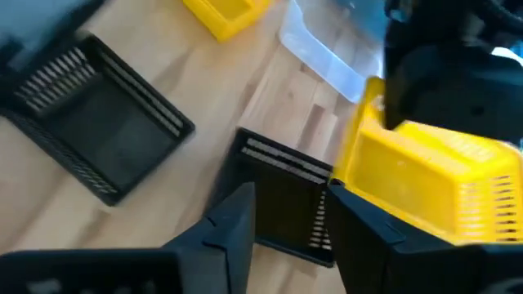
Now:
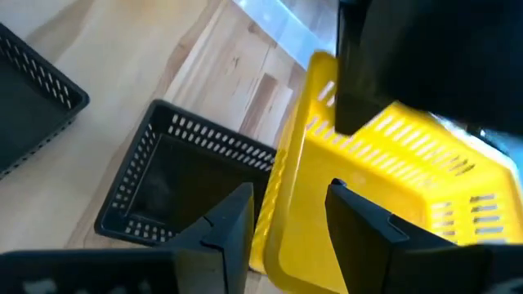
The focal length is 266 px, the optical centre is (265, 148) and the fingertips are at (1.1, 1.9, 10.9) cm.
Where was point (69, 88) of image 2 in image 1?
[182, 120]
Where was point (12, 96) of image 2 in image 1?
[139, 127]
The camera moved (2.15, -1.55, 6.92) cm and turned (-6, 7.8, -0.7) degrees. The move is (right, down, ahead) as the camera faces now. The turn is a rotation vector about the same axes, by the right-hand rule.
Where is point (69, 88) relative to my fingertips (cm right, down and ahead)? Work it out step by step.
Same point in image 1: (182, 120)
Lens distortion: small
Corrected for the turn = (182, 120) rotated by (6, -7.8, 0.7) degrees = (139, 88)
Shift in x = 139 − 69 = 70 px
Pixels from centre = 139 − 265 = -126 px
Depth = (focal length × move right − pixels from centre × move ahead) / shift = (266 × 2.15 − (-126) × 6.92) / 70 = (571.9 − (-871.92)) / 70 = 1443.82 / 70 = 20.6 cm
Right of the camera ≈ -15.4 cm
Down from the camera ≈ -4.7 cm
Offset = (right, down, depth) − fingertips = (-15.4, -4.7, 20.6) − (1.1, 1.9, 10.9) = (-16.5, -6.6, 9.7) cm
Between the fingers? no
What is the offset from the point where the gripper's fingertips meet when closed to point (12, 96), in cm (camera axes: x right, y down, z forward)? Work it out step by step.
Same point in image 1: (139, 127)
Lens distortion: small
Corrected for the turn = (139, 127) rotated by (6, -7.8, 0.7) degrees = (89, 94)
Shift in x = 89 − 12 = 77 px
Pixels from centre = 89 − 265 = -176 px
Depth = (focal length × move right − pixels from centre × move ahead) / shift = (266 × 2.15 − (-176) × 6.92) / 77 = (571.9 − (-1217.92)) / 77 = 1789.82 / 77 = 23.2 cm
Right of the camera ≈ -22.3 cm
Down from the camera ≈ -4.5 cm
Offset = (right, down, depth) − fingertips = (-22.3, -4.5, 23.2) − (1.1, 1.9, 10.9) = (-23.4, -6.4, 12.3) cm
Between the fingers? no
